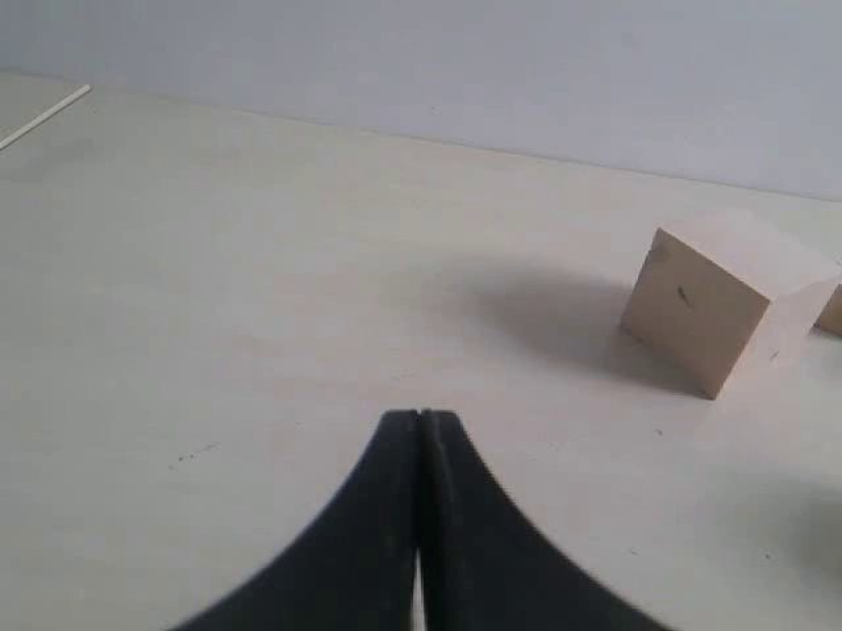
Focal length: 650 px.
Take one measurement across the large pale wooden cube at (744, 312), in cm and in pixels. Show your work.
Real size ≈ 11.9 cm
Edge pixels: (647, 255), (800, 346)
Size in pixels = √((800 − 647)² + (346 − 255)²) = 178 px
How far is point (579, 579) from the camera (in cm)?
6.8
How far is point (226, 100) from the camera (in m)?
0.663
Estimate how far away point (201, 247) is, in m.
0.459
